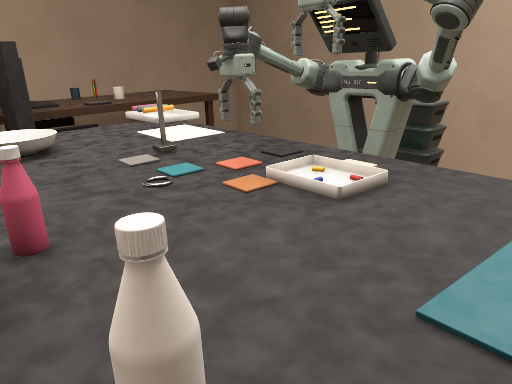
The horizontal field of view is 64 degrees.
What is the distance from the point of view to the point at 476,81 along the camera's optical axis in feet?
8.93

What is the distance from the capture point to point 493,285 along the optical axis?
465mm

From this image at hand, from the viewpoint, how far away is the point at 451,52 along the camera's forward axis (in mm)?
1005

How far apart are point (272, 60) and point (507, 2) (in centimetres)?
198.4

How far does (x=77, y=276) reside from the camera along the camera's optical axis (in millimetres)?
542

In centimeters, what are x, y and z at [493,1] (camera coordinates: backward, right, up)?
(-253.9, 147.0, 117.9)

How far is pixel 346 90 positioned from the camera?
4.550 feet

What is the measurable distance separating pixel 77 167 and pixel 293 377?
0.95 m

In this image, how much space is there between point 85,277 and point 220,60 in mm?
600

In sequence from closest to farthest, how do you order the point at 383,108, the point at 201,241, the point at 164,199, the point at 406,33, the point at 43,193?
the point at 201,241 → the point at 164,199 → the point at 43,193 → the point at 383,108 → the point at 406,33

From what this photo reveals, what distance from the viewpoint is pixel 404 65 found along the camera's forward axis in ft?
4.03

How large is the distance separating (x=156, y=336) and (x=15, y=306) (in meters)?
0.34

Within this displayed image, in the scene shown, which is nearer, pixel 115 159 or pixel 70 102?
pixel 115 159

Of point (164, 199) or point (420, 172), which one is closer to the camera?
point (164, 199)

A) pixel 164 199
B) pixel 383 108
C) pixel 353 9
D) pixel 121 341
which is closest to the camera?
pixel 121 341

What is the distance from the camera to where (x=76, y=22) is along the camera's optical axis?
3.56 metres

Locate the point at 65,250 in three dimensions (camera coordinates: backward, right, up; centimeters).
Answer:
(-62.0, -28.8, -8.8)

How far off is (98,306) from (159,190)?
0.44m

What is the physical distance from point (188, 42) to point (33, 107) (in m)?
2.02

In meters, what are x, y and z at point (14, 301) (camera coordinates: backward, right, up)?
(-0.491, -0.289, -0.131)

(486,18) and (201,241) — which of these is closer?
(201,241)

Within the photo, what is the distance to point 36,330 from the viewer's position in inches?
17.13

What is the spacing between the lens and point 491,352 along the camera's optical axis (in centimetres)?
37.3
